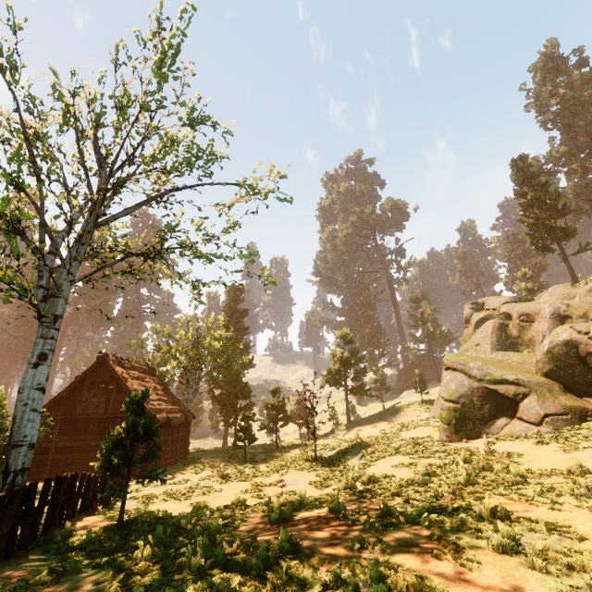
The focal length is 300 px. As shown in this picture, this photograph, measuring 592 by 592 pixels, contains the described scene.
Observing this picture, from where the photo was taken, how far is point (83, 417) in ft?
66.0

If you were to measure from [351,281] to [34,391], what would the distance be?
217 ft

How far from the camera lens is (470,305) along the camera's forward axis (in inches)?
1339

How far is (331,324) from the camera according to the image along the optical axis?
70.9 m

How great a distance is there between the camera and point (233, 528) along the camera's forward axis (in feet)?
24.6

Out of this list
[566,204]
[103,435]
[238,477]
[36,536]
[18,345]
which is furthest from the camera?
[18,345]

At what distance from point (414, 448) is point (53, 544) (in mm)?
15224

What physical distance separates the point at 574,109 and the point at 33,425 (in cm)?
6692

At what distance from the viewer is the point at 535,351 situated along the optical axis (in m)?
23.9

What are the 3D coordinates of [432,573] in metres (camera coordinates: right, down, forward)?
(2.15, 4.37, 4.66)

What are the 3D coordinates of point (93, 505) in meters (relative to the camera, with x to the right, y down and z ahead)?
(-7.61, 7.89, 11.15)

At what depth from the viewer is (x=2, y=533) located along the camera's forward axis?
6160mm

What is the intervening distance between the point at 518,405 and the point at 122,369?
83.2 ft

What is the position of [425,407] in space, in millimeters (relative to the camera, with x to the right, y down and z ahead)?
(13950, 12050, 32000)

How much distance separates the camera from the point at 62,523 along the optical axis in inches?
338

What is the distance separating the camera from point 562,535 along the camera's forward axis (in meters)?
5.49

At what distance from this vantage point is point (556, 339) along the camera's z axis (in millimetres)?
16000

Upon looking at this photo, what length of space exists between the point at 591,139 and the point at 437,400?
45285mm

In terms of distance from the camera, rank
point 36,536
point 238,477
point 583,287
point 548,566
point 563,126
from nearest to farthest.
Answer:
point 548,566
point 36,536
point 238,477
point 583,287
point 563,126

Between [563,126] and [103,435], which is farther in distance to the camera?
[563,126]

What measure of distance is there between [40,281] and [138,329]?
63939 millimetres

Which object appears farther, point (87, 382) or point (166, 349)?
point (166, 349)

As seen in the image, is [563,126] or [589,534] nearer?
[589,534]
